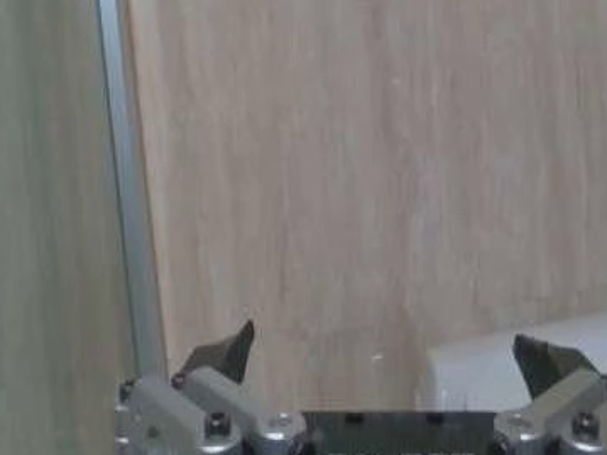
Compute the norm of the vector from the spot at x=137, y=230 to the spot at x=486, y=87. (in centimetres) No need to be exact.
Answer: 53 centimetres
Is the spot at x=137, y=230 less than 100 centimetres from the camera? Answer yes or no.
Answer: Yes
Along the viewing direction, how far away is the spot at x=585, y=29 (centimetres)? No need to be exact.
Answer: 77 centimetres
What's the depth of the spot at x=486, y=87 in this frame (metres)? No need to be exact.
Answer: 0.79 metres
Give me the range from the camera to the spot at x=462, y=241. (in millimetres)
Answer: 815 millimetres
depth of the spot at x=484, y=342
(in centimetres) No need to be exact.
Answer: 76 centimetres
